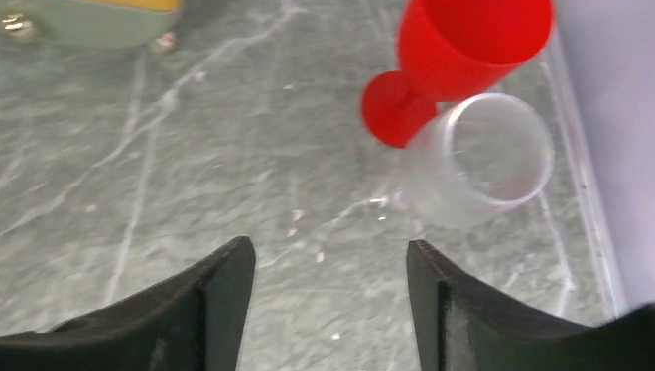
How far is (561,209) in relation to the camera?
405mm

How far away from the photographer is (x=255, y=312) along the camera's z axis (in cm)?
35.1

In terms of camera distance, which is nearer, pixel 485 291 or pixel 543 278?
pixel 485 291

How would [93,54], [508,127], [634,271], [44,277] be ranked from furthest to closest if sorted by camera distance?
[634,271], [93,54], [44,277], [508,127]

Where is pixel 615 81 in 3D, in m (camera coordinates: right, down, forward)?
(0.285, -0.103, 0.413)

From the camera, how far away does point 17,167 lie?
0.348 metres

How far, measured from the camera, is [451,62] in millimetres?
243

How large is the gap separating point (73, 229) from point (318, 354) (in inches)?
8.59

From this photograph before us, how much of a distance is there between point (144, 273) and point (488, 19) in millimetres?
311

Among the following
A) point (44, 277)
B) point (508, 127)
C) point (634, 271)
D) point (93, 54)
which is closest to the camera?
point (508, 127)

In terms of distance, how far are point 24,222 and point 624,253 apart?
54.2cm

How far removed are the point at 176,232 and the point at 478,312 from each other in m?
0.315

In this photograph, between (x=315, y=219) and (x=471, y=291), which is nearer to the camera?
(x=471, y=291)

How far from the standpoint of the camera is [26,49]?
1.202ft

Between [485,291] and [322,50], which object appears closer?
[485,291]

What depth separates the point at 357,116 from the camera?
39.4cm

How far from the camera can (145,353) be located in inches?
2.75

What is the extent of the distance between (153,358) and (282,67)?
348 mm

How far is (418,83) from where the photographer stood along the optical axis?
0.283 m

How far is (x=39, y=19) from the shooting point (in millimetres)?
312

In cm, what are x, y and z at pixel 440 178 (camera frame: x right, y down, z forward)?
(5.8, -0.4, 22.0)

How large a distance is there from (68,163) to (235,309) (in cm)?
29.7

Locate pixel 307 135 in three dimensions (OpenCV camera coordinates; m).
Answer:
(-0.018, -0.044, 0.384)
